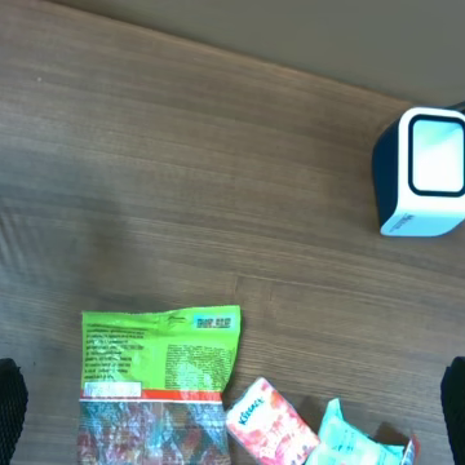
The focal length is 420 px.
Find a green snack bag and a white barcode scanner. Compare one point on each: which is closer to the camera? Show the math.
Green snack bag: pixel (159, 355), depth ~ 36.3 cm
White barcode scanner: pixel (423, 153), depth ~ 42.9 cm
Depths: 36.3 < 42.9
Answer: green snack bag
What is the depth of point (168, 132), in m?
0.471
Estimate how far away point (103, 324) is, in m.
0.368
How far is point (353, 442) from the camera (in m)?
0.362
